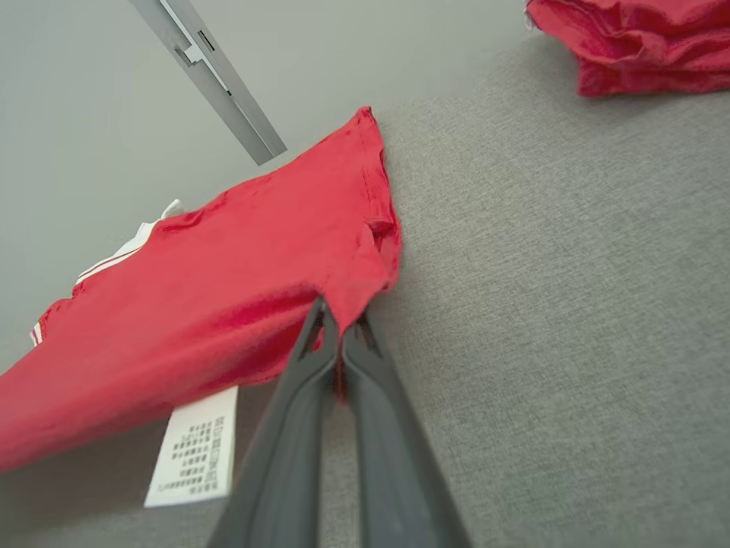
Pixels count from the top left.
Looking through the camera, the point at x=443, y=339 is about 183 mm away.
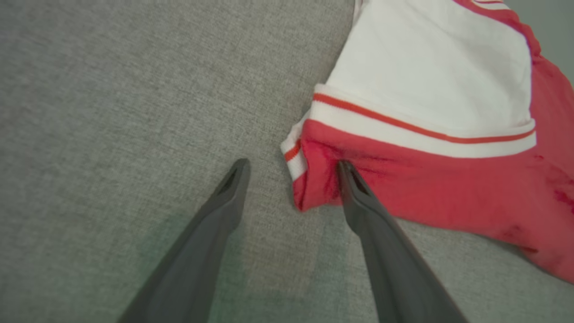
Looking through the camera, the point at x=289, y=211 is about 97 mm away.
